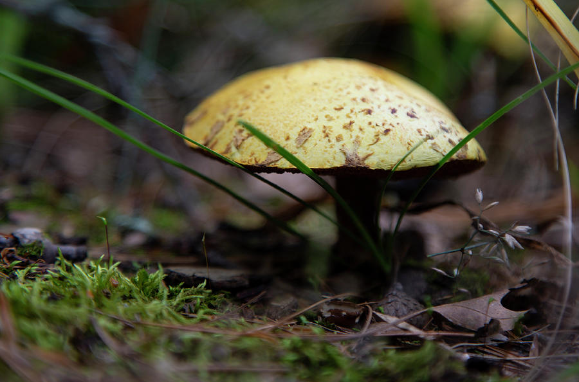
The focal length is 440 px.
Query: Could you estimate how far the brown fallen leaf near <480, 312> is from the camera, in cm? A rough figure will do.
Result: About 11 cm from the camera.
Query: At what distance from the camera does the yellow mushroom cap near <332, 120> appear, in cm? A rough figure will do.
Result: Depth: 11 cm.
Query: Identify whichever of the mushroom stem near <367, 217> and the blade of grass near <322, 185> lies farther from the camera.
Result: It would be the mushroom stem.
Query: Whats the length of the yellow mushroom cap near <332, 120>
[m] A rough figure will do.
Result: It comes to about 0.08 m.
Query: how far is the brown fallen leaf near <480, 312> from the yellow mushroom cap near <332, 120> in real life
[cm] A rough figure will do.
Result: Just about 6 cm.
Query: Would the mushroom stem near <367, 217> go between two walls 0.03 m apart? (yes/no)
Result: yes
